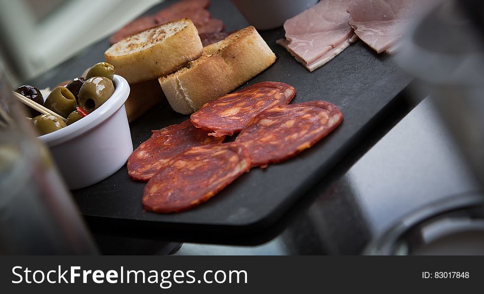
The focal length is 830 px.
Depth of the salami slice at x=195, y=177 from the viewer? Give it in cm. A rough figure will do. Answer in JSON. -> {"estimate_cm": 47}
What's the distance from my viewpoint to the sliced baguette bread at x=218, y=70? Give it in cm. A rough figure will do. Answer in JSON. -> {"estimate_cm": 57}
